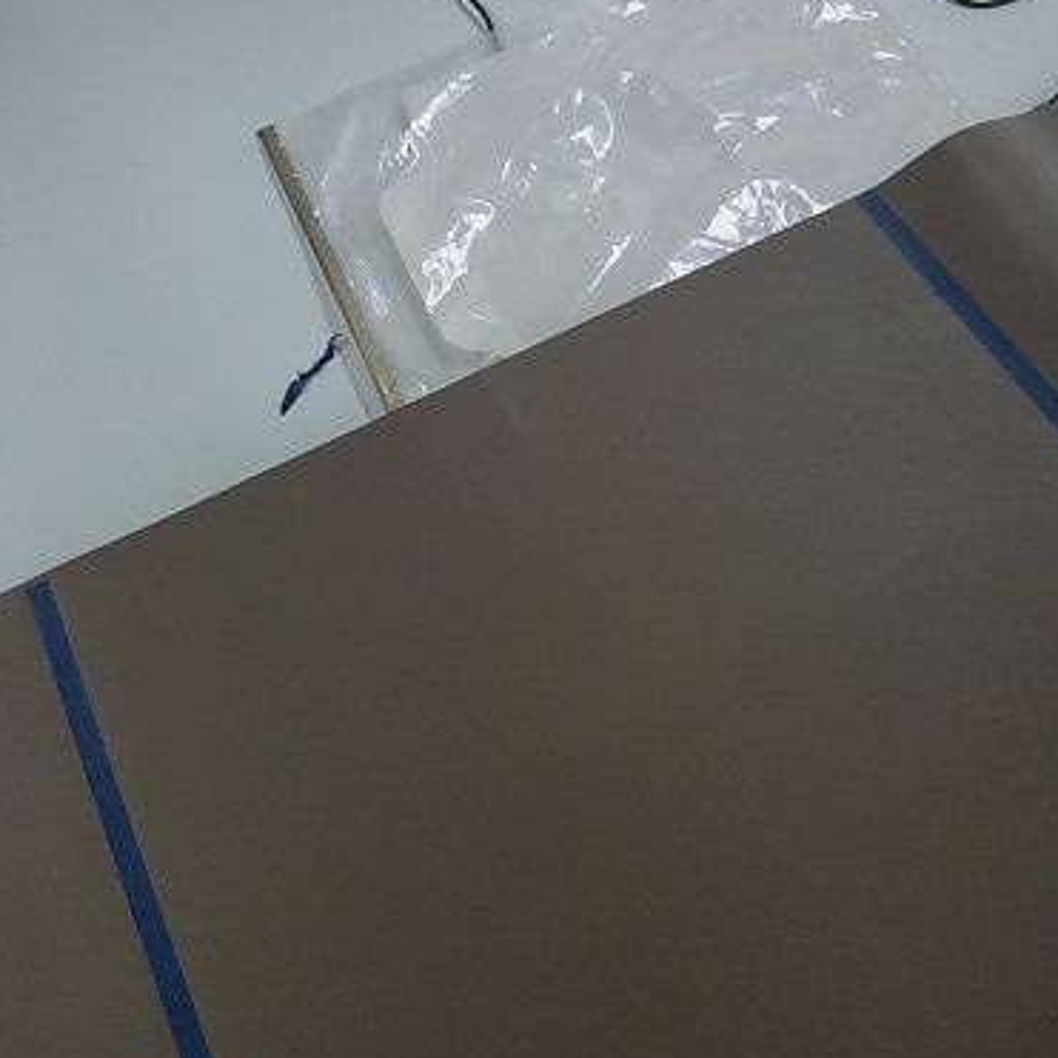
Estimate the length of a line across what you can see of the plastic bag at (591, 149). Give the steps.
True size ≈ 37.1 cm
Edge pixels: (323, 270), (883, 20)
Apparent size = √((883 - 323)² + (270 - 20)²) = 613 px
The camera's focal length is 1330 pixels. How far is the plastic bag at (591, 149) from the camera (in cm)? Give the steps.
Depth = focal length × true size / apparent size = 1330 × 37.1 / 613 = 80.5 cm
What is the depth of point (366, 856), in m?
0.487
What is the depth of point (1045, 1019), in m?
0.430
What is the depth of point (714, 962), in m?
0.452
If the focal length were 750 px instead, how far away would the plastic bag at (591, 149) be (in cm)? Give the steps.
Depth = focal length × true size / apparent size = 750 × 37.1 / 613 = 45.4 cm
